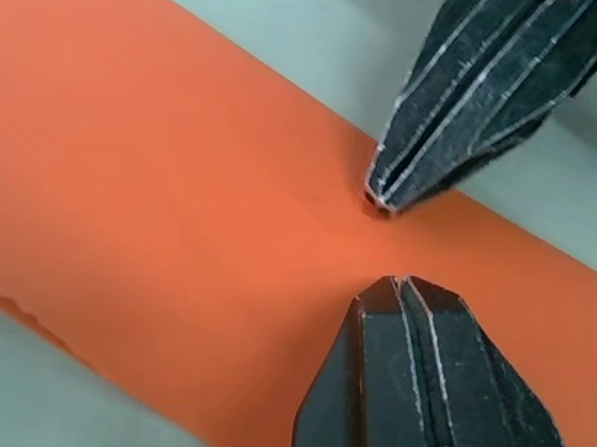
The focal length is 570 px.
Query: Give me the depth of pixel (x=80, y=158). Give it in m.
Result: Roughly 0.103 m
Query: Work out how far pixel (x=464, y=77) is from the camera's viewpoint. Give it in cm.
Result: Roughly 10.3 cm
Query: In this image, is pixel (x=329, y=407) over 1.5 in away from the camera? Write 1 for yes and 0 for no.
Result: 1
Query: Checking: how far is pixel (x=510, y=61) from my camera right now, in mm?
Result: Roughly 102 mm
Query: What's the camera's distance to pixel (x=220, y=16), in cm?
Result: Roughly 13.1 cm
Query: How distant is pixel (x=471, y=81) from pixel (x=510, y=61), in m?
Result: Roughly 0.008 m
